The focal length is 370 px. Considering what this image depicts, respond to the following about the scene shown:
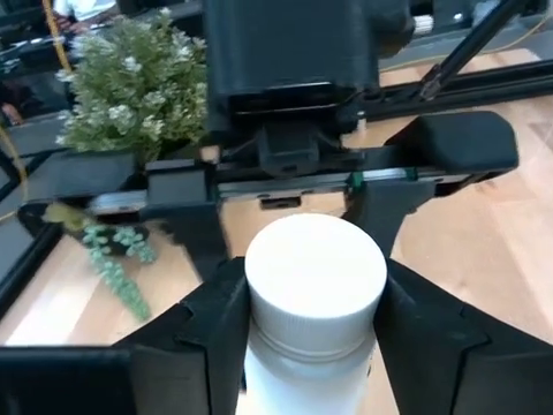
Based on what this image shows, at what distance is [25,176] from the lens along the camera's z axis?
8.863 ft

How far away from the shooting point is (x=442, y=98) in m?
0.53

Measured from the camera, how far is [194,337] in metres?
0.06

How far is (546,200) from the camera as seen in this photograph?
0.37 meters

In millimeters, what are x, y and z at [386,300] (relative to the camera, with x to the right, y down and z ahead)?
(27, 23, 91)

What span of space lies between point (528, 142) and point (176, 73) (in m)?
0.42

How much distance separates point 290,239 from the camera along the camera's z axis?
100 millimetres

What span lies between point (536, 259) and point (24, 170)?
10.611 ft

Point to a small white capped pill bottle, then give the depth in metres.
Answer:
[316,277], 0.089 metres

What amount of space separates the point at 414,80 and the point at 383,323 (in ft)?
1.90

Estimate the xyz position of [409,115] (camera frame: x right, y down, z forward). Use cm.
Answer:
(19.6, -13.5, 54.8)

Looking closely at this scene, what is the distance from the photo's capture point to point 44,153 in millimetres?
2916

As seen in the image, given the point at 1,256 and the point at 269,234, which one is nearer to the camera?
the point at 269,234

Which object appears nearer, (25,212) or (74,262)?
(74,262)

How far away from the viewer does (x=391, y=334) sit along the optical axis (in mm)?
89

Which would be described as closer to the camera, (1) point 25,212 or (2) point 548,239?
(2) point 548,239

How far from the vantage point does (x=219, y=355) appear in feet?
0.18

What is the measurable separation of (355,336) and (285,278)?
0.02 meters
